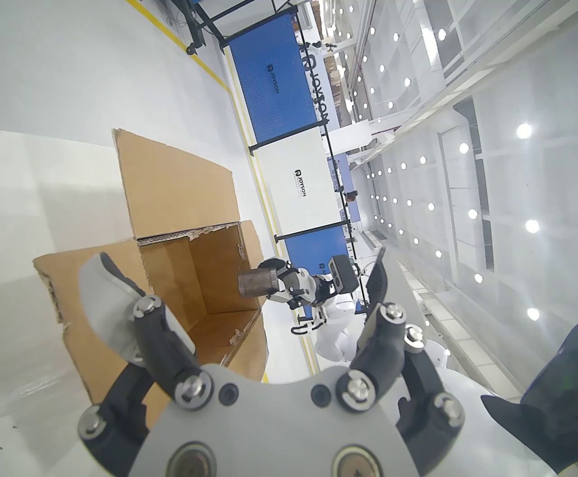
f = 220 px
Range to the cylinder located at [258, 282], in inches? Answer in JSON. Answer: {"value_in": 14.8}
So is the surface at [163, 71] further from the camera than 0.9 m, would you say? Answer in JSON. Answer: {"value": true}
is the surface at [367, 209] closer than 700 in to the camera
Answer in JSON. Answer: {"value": true}
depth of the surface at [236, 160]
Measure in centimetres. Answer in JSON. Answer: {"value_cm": 259.9}
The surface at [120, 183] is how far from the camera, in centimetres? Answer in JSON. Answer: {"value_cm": 40.2}
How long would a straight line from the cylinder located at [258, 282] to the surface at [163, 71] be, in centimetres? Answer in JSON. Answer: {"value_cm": 200.6}
